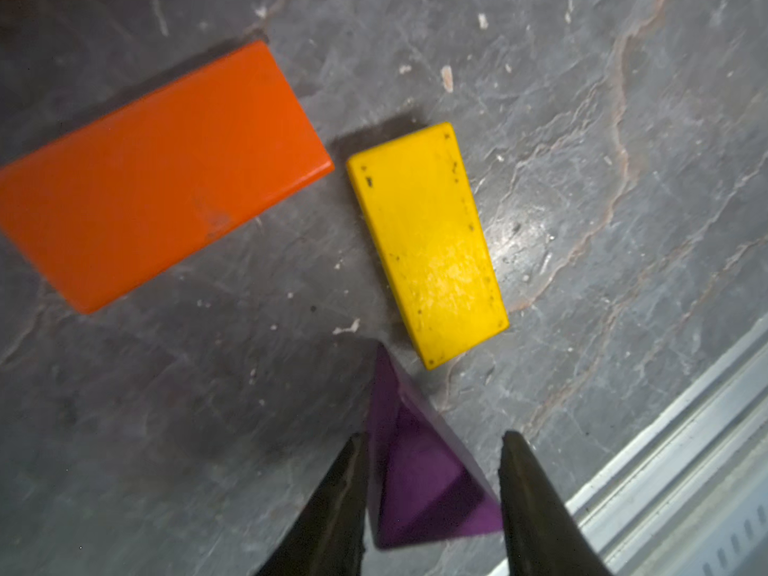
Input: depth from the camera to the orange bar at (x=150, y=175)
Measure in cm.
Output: 7.3 cm
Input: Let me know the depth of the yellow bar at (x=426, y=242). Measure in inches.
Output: 3.7 in
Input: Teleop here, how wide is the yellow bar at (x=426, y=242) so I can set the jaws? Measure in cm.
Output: 2.9 cm
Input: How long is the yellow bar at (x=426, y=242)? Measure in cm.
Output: 5.9 cm
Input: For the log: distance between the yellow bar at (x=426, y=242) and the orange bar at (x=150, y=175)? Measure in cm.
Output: 6.2 cm
